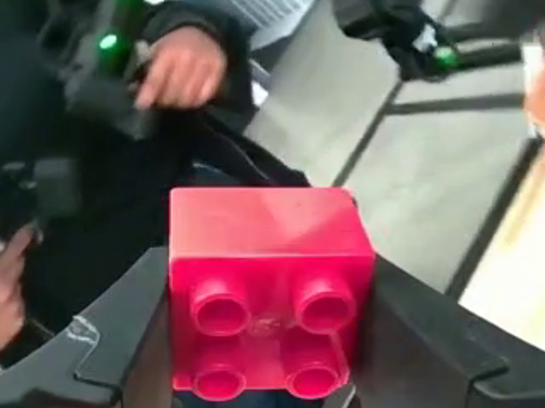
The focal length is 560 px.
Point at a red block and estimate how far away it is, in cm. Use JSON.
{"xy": [270, 244], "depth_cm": 8.7}
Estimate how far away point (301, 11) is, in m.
3.979
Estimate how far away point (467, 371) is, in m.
0.063
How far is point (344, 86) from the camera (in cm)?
306.9
